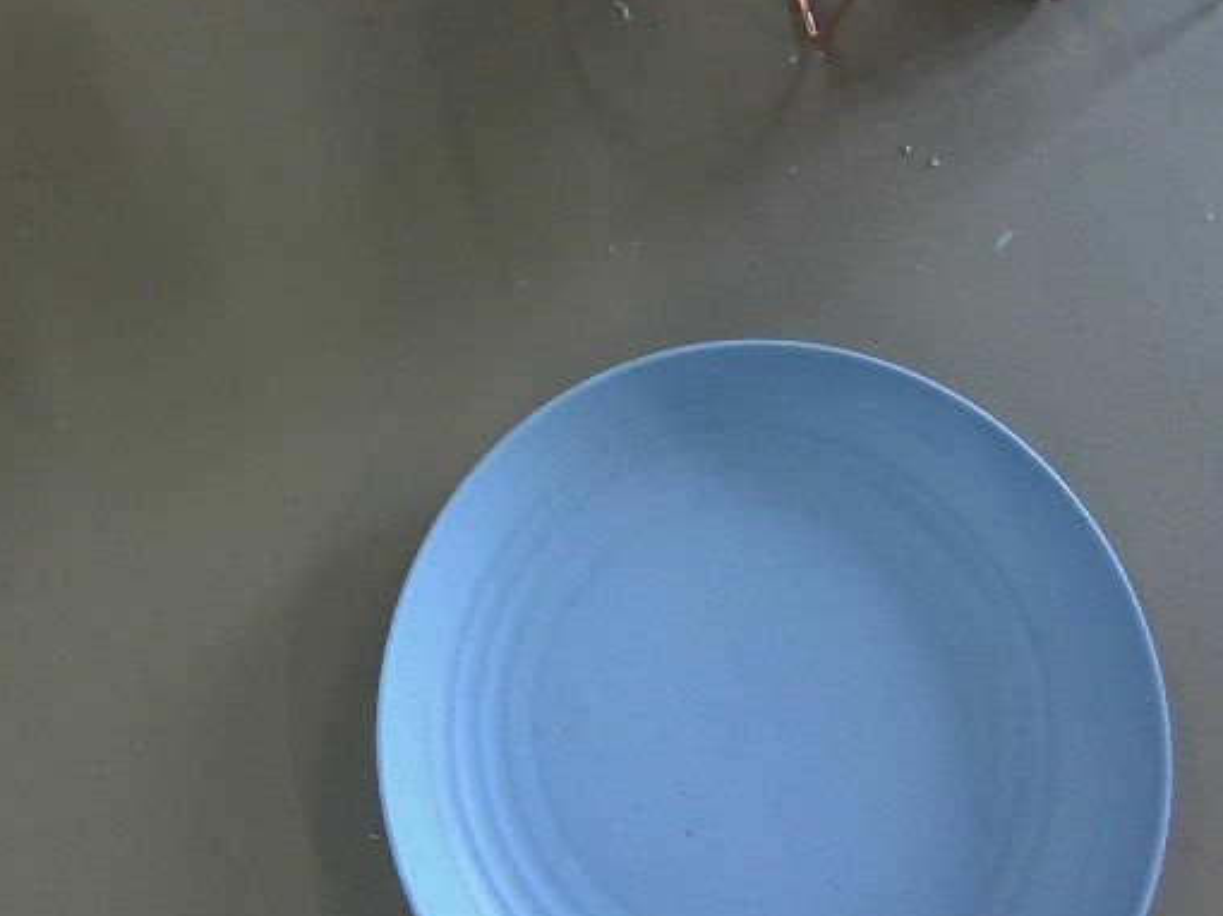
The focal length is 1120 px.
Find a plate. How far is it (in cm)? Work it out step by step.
Location: (775, 710)
Edges: (382, 685), (1161, 685)
Span in the image = 1161 - 382 = 779 px
Real span: about 22.8 cm
Distance = focal length * real span / span in the image = 1120 * 22.8 / 779 = 32.8 cm
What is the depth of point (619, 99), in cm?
38.3
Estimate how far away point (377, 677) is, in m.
0.341
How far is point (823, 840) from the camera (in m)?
0.333
